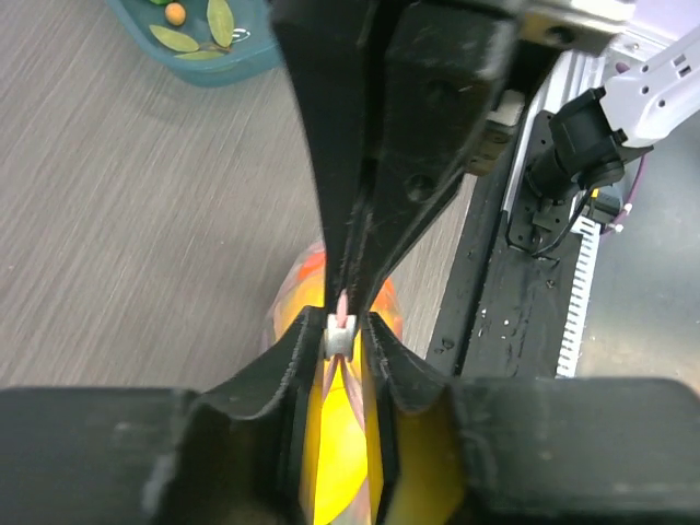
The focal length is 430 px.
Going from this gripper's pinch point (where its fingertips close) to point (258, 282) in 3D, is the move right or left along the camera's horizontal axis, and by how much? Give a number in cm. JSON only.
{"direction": "left", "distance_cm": 9.6}

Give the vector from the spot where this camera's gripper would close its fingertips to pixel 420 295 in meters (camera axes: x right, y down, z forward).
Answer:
(0.081, 0.016, 0.334)

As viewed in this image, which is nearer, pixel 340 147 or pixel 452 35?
pixel 452 35

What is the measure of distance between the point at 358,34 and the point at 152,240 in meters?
0.432

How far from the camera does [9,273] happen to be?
0.430m

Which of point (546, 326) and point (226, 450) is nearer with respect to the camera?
point (226, 450)

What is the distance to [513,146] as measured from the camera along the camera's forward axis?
1.831 feet

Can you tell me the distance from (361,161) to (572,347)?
466 mm

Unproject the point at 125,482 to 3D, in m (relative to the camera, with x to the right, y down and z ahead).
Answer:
(-0.016, 0.015, 0.030)

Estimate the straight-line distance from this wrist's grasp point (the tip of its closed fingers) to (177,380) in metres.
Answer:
0.339

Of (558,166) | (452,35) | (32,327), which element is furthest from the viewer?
(558,166)

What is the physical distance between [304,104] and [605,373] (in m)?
0.513

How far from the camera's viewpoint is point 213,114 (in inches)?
19.93

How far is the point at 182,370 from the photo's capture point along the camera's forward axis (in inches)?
16.90

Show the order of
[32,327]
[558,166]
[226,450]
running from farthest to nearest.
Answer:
1. [558,166]
2. [32,327]
3. [226,450]

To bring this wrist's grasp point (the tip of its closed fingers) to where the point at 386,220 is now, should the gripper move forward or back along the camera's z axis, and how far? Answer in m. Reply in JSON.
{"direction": "back", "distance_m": 0.021}

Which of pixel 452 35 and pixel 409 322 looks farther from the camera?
pixel 409 322

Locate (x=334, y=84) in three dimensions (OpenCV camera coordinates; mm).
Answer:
(-4, -41, 98)

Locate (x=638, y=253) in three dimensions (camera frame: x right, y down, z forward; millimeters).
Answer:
(361, -15, 535)

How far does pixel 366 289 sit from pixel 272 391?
7.3 centimetres

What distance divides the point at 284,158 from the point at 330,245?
38.7 cm

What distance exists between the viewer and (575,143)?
422 millimetres

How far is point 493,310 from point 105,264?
0.426m

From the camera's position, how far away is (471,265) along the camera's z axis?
507 millimetres

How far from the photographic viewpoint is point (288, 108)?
0.521m

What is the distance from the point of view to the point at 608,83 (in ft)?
1.276

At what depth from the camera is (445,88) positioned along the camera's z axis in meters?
0.086
